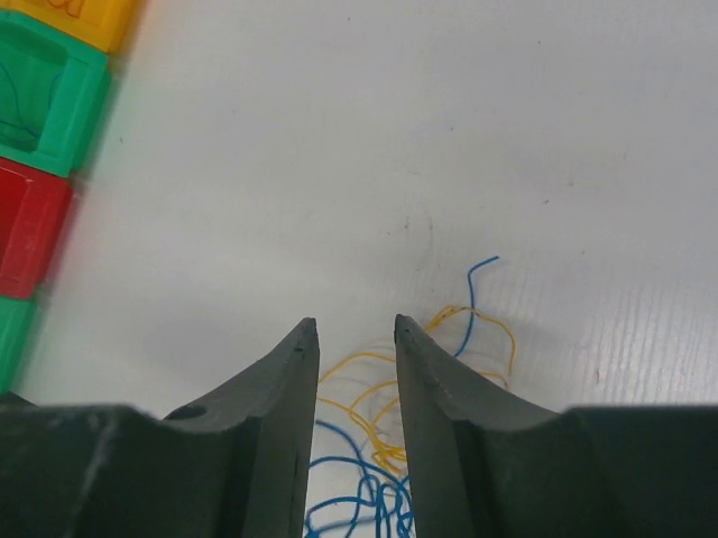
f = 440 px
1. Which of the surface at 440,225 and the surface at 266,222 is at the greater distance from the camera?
surface at 266,222
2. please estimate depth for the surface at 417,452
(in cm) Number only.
10.3
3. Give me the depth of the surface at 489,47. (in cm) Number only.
29.3
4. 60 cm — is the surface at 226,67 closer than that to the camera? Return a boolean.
True
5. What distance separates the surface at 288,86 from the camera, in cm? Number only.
35.0
